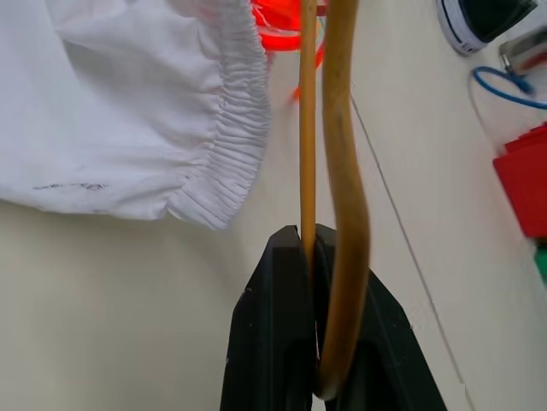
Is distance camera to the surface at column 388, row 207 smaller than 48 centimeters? Yes.
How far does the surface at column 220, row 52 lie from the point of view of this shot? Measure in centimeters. Maybe 10.9 centimeters.
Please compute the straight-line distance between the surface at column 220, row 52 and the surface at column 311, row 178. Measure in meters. They're about 0.056 meters apart.
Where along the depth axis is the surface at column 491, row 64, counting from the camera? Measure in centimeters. Close to 47.8 centimeters.
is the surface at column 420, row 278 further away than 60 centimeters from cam No.
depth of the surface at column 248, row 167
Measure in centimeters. Maybe 11.5 centimeters.
